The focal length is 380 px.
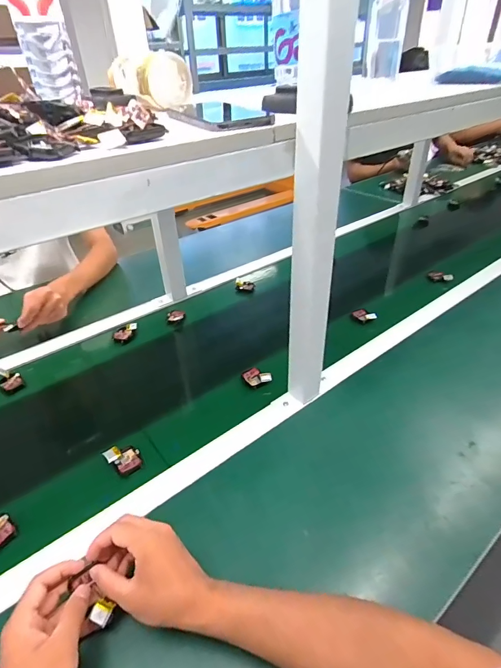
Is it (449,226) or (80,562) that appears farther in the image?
(449,226)

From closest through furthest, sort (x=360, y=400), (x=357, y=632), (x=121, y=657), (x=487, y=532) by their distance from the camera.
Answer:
(x=357, y=632) → (x=121, y=657) → (x=487, y=532) → (x=360, y=400)

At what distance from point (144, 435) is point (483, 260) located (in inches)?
44.55

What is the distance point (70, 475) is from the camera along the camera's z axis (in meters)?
0.534

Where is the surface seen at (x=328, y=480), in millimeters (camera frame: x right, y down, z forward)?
(108, 205, 533)

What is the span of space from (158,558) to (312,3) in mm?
541

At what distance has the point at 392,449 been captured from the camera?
1.830 ft

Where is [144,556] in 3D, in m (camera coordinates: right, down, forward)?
(-0.103, 0.215, 0.369)

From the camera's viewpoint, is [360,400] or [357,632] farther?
[360,400]

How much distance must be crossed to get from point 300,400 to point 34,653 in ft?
1.432

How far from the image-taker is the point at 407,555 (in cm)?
45.1

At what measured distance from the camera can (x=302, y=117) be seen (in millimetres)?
408

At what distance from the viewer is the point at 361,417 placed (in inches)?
23.02

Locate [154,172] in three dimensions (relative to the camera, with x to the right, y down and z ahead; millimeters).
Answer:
(-87, -146, 346)

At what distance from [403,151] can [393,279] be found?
517mm

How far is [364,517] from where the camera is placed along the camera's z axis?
499 millimetres

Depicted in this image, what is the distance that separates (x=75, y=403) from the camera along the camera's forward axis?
1141 millimetres

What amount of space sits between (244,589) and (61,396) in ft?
3.061

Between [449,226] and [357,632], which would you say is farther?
[449,226]

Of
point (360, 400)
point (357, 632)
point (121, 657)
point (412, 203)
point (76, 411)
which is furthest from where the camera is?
point (412, 203)

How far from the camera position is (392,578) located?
0.428 m

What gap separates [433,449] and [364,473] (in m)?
0.118

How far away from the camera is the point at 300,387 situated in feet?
2.050
